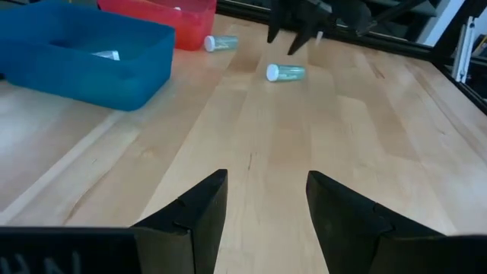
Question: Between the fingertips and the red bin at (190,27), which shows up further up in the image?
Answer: The red bin at (190,27).

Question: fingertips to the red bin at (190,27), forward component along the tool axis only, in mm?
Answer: About 364 millimeters.

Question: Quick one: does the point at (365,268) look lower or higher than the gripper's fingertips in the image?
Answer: Lower.

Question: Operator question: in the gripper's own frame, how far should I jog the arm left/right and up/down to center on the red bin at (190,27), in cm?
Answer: Left by 10.6 centimeters; up by 9.3 centimeters.

